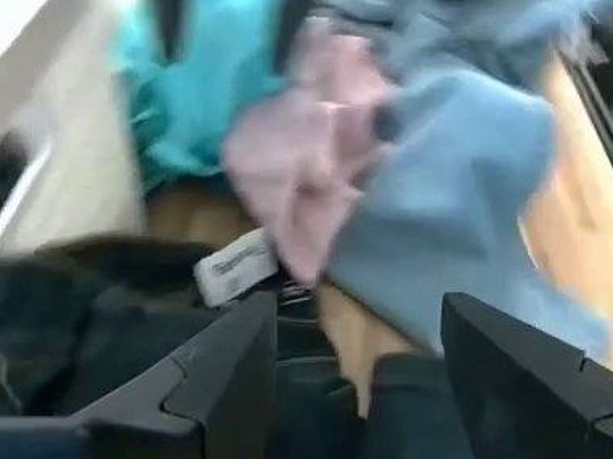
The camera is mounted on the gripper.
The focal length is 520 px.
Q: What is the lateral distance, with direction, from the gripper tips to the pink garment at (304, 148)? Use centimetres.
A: Best guess: 2 centimetres left.
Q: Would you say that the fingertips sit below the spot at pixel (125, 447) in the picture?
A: No.
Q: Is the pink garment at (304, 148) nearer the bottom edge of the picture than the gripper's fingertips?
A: No.
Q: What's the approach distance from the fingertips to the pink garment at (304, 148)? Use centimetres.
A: Still 23 centimetres.
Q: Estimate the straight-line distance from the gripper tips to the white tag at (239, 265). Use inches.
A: It's 9 inches.
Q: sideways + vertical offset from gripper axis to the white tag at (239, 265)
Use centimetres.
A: It's 6 centimetres left and 8 centimetres down.
